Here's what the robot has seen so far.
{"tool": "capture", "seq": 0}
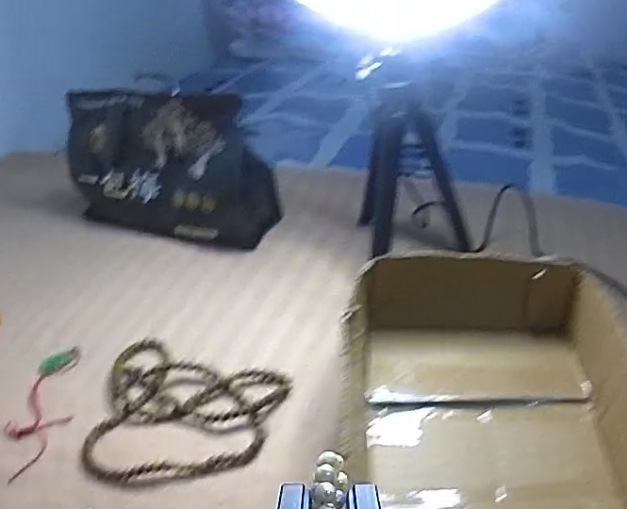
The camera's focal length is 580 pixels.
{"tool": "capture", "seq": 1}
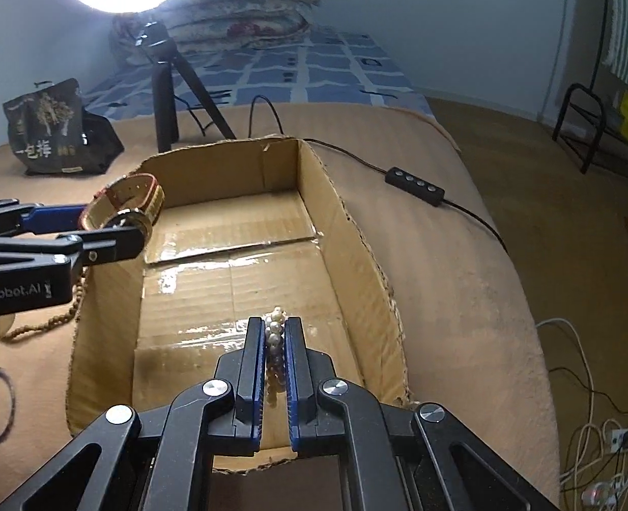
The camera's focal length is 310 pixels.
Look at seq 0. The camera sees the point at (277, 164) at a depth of 0.734 metres.
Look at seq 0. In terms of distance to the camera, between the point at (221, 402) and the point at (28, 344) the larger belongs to the point at (28, 344).
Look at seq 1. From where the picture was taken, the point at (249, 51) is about 0.859 metres away.
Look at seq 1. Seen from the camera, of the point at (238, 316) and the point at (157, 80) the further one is the point at (157, 80).
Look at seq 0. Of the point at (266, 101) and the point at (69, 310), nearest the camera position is the point at (69, 310).
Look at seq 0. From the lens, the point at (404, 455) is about 0.327 metres away.
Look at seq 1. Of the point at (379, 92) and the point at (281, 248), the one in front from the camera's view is the point at (281, 248).
